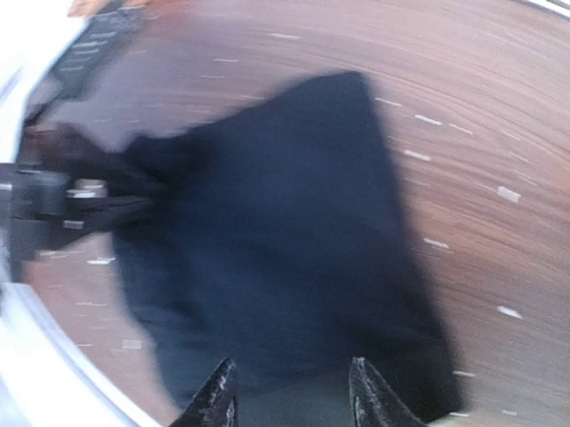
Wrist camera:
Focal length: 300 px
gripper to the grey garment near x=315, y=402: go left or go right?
Looks like right.
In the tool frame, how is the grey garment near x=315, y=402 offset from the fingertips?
Move the gripper 0.013 meters to the right, 0.068 meters down and 0.028 meters forward.
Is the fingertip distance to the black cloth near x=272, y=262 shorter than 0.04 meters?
nope
